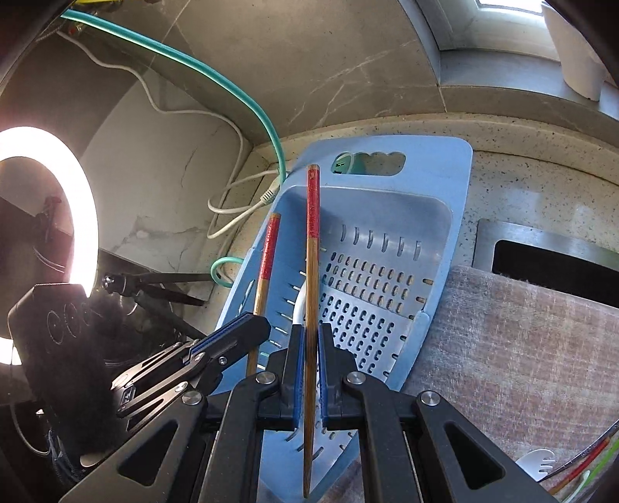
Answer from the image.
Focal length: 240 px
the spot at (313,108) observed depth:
277 millimetres
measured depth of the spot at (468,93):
154 millimetres
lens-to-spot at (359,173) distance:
190 millimetres
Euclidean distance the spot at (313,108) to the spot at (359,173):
169 millimetres
